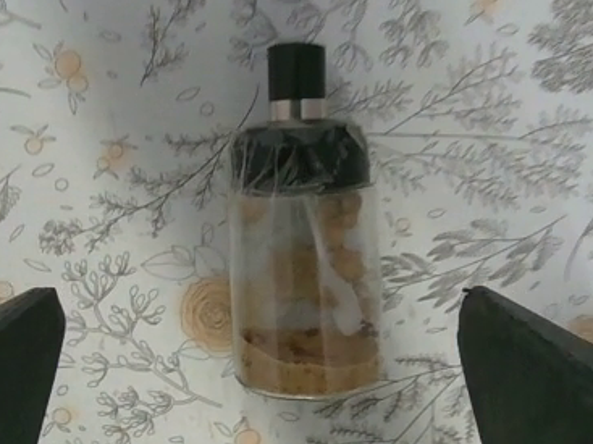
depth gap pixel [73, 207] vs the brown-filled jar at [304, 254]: 6.1 centimeters
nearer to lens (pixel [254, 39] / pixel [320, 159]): pixel [320, 159]
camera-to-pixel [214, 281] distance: 33.7 centimeters
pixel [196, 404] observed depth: 34.5 centimeters
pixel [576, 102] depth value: 32.7 centimeters
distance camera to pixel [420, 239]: 33.5 centimeters
